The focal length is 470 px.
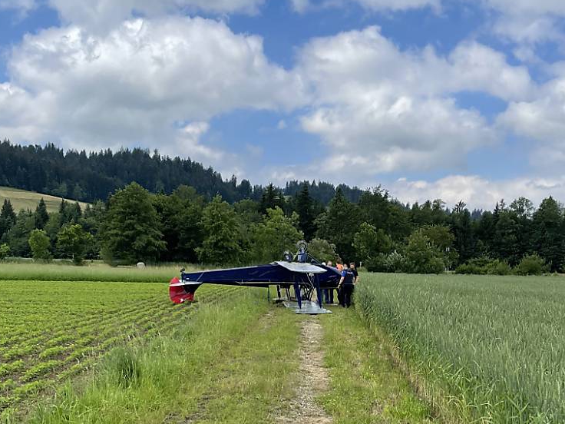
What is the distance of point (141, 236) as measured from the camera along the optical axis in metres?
57.2

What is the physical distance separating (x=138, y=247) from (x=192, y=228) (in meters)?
9.81

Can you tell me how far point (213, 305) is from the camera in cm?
1646

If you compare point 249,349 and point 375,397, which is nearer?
point 375,397

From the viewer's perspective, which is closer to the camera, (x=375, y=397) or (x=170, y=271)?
(x=375, y=397)

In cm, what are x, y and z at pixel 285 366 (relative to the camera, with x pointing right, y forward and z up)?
(5, 827, -273)

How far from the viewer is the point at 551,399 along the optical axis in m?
3.54

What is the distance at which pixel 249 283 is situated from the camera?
678 inches

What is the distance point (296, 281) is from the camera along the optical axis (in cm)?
1704

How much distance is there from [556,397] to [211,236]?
56825 mm

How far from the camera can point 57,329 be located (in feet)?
40.8

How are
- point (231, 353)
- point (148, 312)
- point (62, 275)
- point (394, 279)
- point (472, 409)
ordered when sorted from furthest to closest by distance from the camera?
point (62, 275)
point (394, 279)
point (148, 312)
point (231, 353)
point (472, 409)

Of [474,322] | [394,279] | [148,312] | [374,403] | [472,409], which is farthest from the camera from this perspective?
[394,279]

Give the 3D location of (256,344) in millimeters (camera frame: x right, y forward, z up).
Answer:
(-548, 10150, -2873)

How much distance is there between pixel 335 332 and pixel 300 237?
58240 mm

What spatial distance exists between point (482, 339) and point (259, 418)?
3053 mm

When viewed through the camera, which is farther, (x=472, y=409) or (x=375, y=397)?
(x=375, y=397)

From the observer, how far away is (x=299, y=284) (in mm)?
17206

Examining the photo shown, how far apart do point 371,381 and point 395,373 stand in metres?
0.72

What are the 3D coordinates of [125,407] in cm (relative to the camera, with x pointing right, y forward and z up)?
(-186, 564, -232)

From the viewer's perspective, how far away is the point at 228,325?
11.4 meters

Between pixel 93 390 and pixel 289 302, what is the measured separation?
41.7 ft

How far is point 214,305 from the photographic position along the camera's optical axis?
1633 cm
